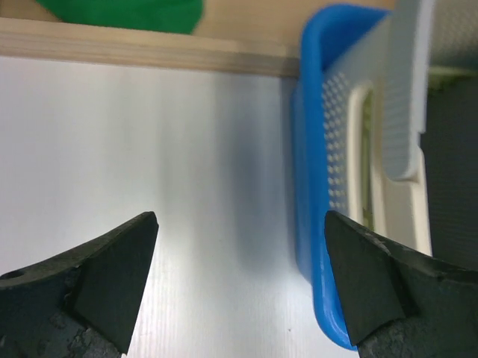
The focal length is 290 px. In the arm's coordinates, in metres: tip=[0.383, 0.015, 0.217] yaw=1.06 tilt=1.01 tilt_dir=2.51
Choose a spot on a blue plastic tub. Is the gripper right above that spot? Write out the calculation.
Blue plastic tub: at (337, 26)
Where the gripper would land: (208, 215)
Offset right in the picture: about 0.110 m
Offset up in the picture: about 0.173 m
Picture right, in the arm's axes = (cos(yaw), sin(yaw)) = (cos(1.06), sin(1.06)) = (0.489, 0.872)
Picture up, in the arm's axes = (-sin(yaw), cos(yaw)) = (-0.872, 0.489)
Move = offset right * picture right + offset up * picture up = 0.110 * (0.489, 0.872) + 0.173 * (-0.872, 0.489) = (-0.097, 0.181) m
Goal = tip + move = (0.383, 0.015) + (-0.097, 0.181) = (0.286, 0.196) m
Length of the move = sqrt((-0.097)^2 + 0.181^2) = 0.205 m
Lined up (within 0.02 m)? 0.205 >= 0.02, so no
